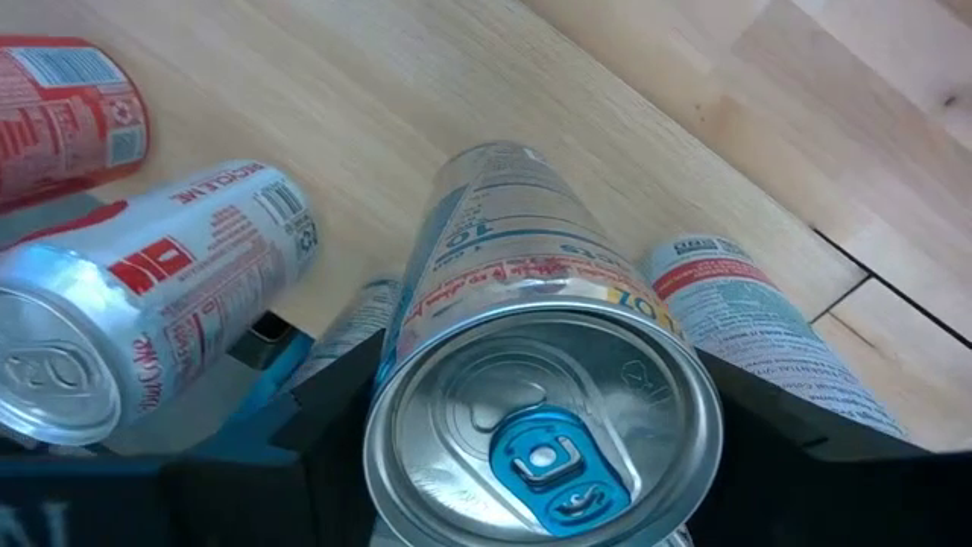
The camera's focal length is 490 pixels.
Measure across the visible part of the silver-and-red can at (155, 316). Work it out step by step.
True size ≈ 6.6 cm
Edge pixels: (112, 203), (183, 389)
Apparent size = √((183 − 112)² + (389 − 203)²) = 199 px
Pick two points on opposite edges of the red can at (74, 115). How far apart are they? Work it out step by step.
True size ≈ 6.5 cm
Edge pixels: (74, 38), (74, 190)
Apparent size = 190 − 38 = 152 px
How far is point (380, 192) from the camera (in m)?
0.234
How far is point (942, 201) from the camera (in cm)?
24.3
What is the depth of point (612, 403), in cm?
7.2
